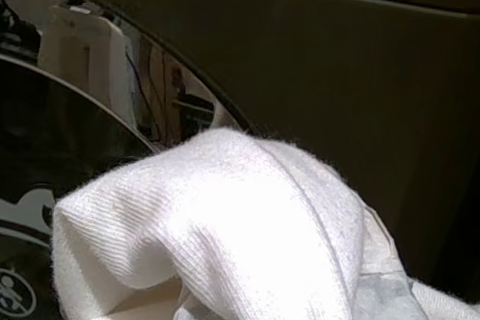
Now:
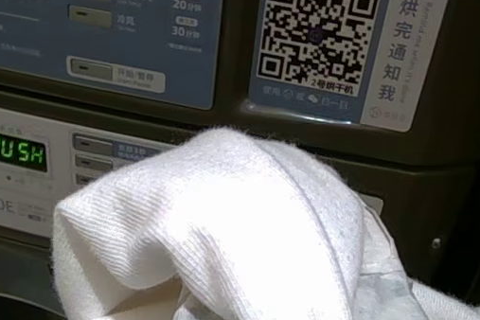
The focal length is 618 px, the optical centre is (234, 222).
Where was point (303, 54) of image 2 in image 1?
out of view
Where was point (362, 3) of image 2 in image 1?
out of view
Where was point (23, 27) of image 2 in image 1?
out of view
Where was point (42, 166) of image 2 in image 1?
out of view
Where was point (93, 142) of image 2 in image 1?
out of view
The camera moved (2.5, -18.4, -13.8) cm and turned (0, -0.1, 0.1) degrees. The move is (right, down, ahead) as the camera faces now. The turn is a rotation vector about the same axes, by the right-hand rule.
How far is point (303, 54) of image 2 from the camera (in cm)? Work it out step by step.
Same point in image 1: out of view, so can't triangulate
Depth ≈ 35.2 cm
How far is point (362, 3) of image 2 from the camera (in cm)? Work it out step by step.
Same point in image 1: out of view, so can't triangulate
Depth ≈ 32.9 cm
